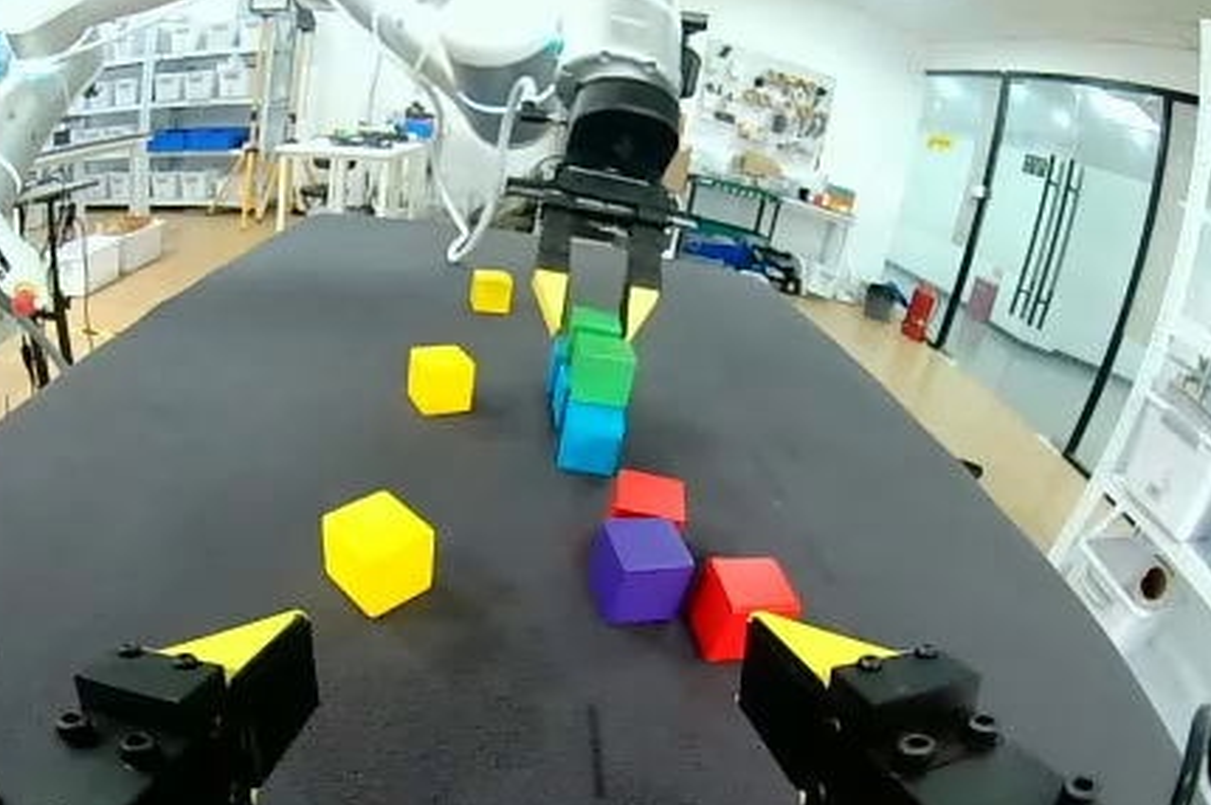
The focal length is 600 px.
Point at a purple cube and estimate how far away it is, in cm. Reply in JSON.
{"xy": [640, 567], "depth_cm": 21.1}
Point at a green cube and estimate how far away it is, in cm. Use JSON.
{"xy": [604, 364], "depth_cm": 30.7}
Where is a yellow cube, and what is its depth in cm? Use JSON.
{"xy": [378, 544], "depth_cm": 19.7}
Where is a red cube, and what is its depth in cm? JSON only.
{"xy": [736, 589], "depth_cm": 20.6}
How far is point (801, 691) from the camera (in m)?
0.08
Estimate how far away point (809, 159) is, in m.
4.33
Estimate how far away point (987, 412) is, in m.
2.99
